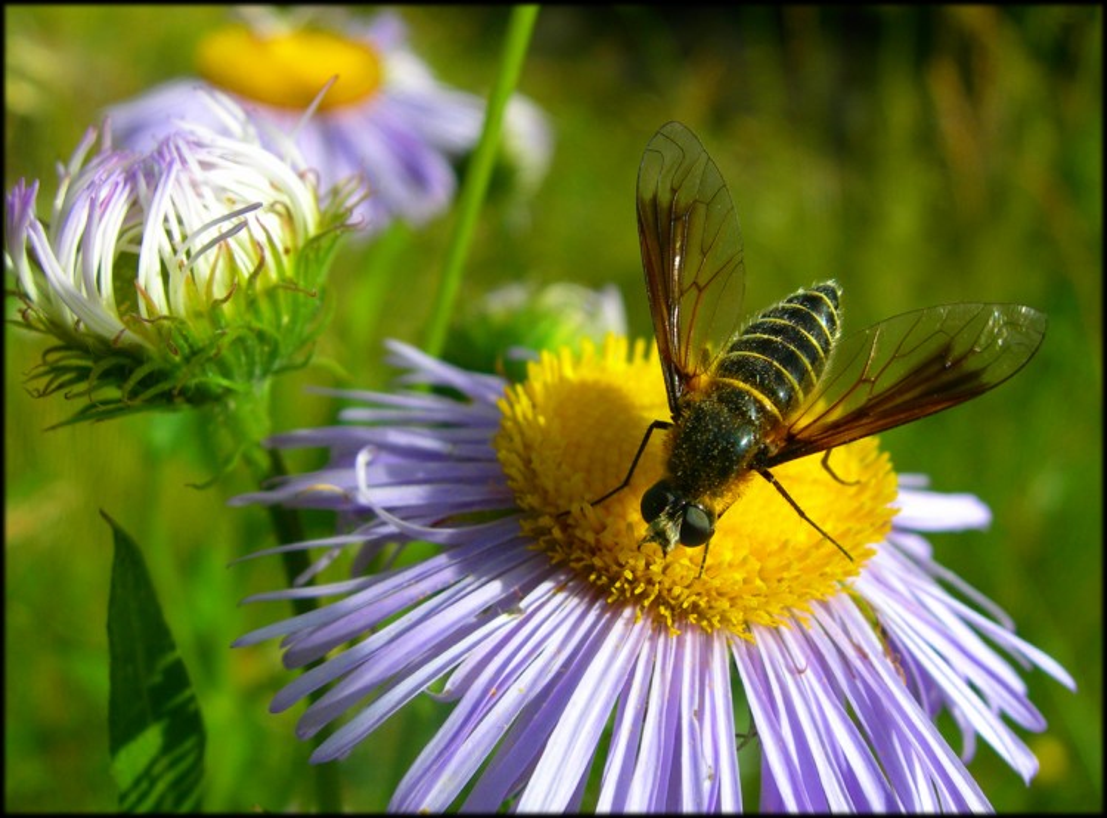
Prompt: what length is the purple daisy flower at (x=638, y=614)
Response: 3.6 centimetres

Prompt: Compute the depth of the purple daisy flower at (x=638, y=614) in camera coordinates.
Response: 7.4 centimetres

